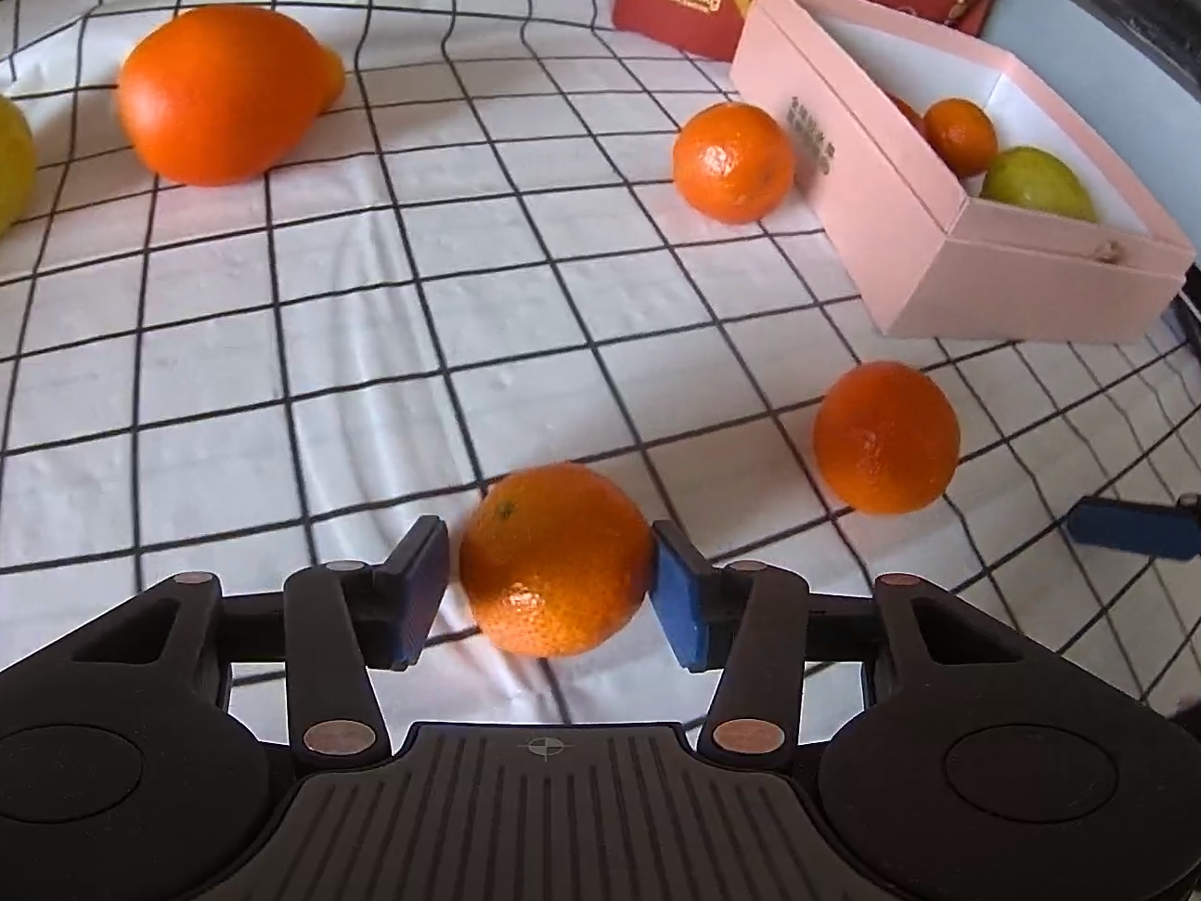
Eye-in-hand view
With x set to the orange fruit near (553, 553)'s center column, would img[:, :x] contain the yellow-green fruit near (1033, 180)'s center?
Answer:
No.
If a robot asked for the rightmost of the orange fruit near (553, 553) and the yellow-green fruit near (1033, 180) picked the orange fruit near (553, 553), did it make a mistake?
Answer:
Yes.
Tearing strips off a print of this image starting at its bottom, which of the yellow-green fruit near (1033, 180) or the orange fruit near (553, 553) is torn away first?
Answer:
The orange fruit.
